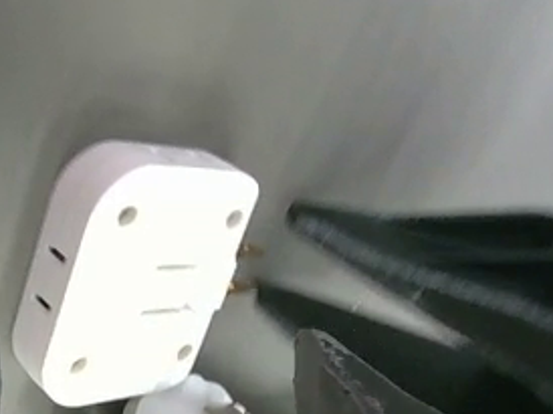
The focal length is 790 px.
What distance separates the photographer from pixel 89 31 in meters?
0.163

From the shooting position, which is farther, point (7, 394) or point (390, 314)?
point (390, 314)

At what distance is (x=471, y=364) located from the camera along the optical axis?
235mm

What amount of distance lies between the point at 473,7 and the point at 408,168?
0.181 feet

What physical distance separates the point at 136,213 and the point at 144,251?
11 mm

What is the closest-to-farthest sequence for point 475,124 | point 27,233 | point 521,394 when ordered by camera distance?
point 27,233 < point 521,394 < point 475,124

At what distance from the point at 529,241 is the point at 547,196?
0.157 m

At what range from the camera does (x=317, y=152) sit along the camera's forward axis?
0.241 metres

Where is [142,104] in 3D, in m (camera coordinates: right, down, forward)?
(-0.031, -0.024, 0.183)

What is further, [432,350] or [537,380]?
[432,350]

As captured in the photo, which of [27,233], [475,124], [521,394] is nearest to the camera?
[27,233]

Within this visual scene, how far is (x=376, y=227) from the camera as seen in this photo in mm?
228

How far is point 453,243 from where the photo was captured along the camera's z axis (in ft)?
0.754

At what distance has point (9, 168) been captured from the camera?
163 mm

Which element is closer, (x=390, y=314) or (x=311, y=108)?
(x=311, y=108)

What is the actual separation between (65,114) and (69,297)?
0.134 feet

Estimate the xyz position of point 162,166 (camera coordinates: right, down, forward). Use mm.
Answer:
(-26, -9, 175)

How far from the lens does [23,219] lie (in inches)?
6.75

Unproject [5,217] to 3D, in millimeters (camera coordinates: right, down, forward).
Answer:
(-60, 2, 168)

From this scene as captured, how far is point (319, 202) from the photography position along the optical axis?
254 millimetres

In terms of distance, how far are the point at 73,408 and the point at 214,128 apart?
0.285ft

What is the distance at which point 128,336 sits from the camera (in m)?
0.191
